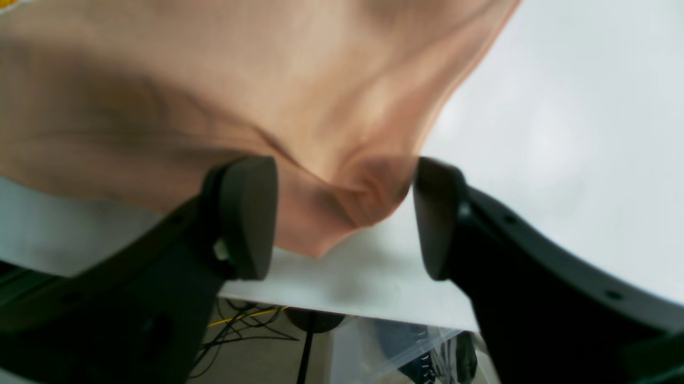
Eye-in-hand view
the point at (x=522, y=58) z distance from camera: 158 mm.
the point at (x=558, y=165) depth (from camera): 167 mm.
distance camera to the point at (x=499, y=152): 165 mm.
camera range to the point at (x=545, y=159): 167 mm.
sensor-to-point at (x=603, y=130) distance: 164 mm.
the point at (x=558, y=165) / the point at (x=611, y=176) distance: 33 mm.
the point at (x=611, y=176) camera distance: 168 mm.
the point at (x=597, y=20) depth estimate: 153 mm.
